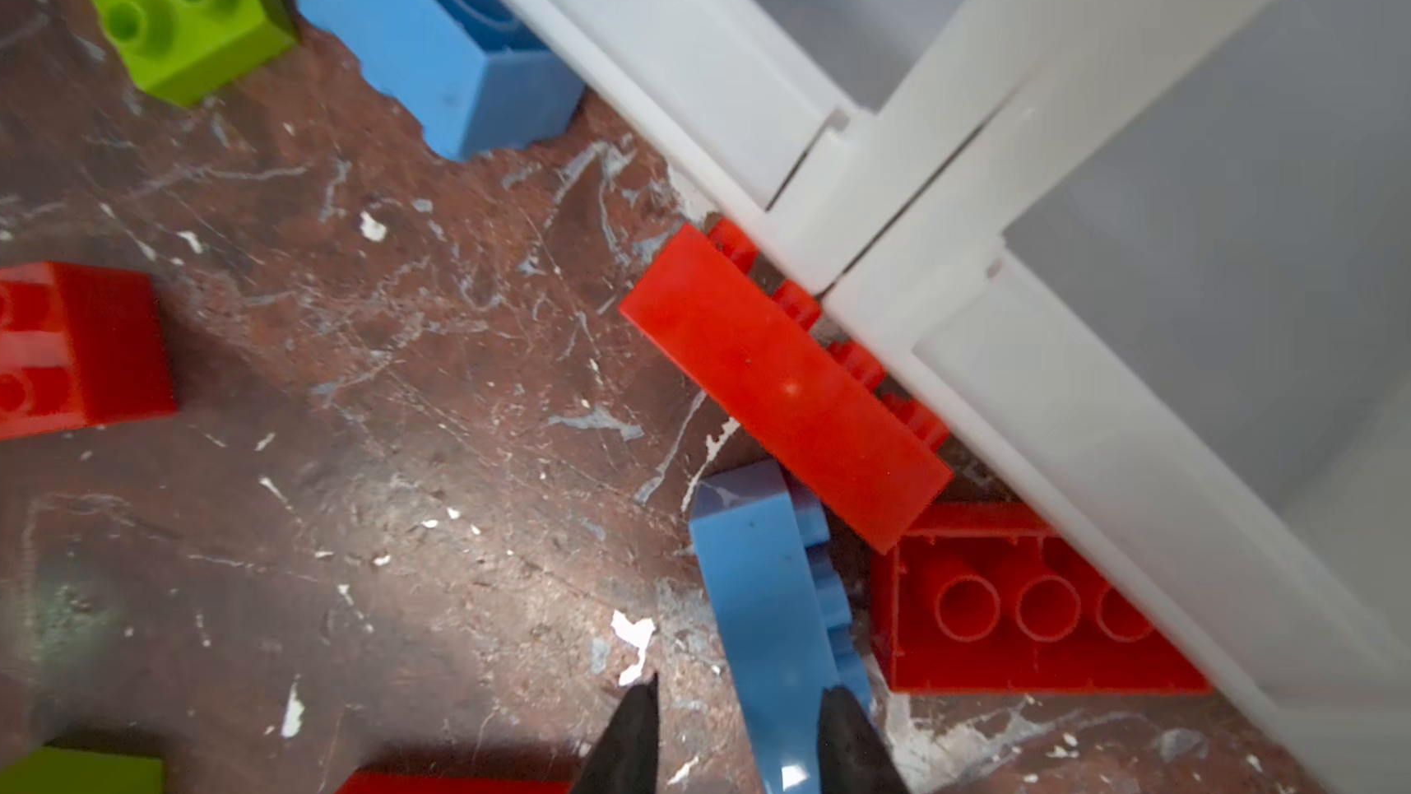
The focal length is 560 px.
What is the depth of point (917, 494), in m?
0.099
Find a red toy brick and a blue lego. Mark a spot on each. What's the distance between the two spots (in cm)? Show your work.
Red toy brick: at (853, 443), depth ≈ 9.9 cm
Blue lego: at (760, 528), depth ≈ 10.0 cm
Difference across the image ≈ 2.2 cm
Depth difference = 10.0 − 9.9 = 0.1 cm
Total distance = √(difference across the image² + depth difference²) = √(2.2² + 0.1²) = 2.2 cm
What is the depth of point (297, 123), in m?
0.126
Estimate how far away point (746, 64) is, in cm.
8.3
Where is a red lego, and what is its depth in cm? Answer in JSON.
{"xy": [107, 371], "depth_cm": 11.7}
